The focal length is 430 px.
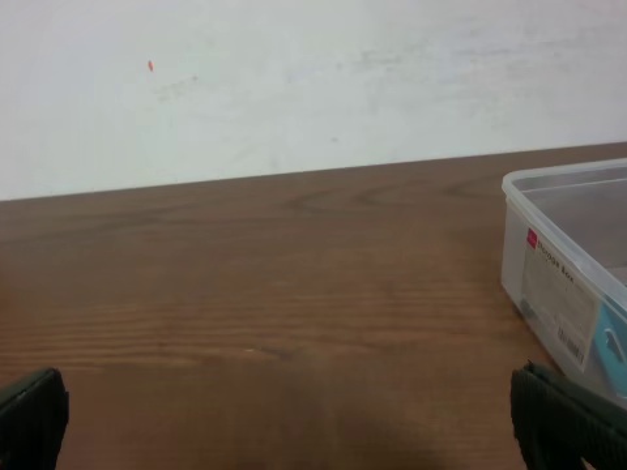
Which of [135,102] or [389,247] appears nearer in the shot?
[389,247]

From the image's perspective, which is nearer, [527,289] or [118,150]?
[527,289]

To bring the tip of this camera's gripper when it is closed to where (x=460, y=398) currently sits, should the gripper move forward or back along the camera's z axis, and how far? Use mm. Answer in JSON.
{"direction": "forward", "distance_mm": 185}

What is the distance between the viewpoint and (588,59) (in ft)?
1.793

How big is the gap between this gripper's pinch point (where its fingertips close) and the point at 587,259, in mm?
210

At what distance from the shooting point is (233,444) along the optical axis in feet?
0.870

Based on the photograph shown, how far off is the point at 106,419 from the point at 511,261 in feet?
1.057

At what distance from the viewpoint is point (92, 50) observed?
519 mm

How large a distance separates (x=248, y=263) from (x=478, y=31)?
1.302 ft

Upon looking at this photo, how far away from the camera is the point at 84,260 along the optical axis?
1.530 ft

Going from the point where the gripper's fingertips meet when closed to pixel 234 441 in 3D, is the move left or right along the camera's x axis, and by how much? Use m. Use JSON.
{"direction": "left", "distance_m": 0.048}

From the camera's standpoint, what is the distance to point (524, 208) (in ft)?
0.953

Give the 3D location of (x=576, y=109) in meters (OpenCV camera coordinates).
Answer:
(0.359, -0.172, 0.582)

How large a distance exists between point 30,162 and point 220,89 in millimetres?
301

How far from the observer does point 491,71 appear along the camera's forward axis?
0.548 metres

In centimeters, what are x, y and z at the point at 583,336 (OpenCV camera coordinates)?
(15.9, 6.0, 25.1)

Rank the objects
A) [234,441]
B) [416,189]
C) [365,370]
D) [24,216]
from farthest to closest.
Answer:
[24,216] > [416,189] > [365,370] > [234,441]

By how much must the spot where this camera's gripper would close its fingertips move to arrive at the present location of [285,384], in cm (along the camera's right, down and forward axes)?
(-1.7, 7.3, 20.6)

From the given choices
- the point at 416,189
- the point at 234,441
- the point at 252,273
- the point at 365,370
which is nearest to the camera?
the point at 234,441

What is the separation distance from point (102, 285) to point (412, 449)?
331 mm

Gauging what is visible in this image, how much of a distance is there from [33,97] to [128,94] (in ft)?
0.416

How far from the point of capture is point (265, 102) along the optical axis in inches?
22.00

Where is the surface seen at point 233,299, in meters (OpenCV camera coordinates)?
(-0.074, 0.059, 0.386)

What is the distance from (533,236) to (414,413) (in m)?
0.143

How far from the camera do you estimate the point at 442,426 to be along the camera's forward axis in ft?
0.869

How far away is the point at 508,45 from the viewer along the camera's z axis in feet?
1.743

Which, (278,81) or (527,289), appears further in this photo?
(278,81)
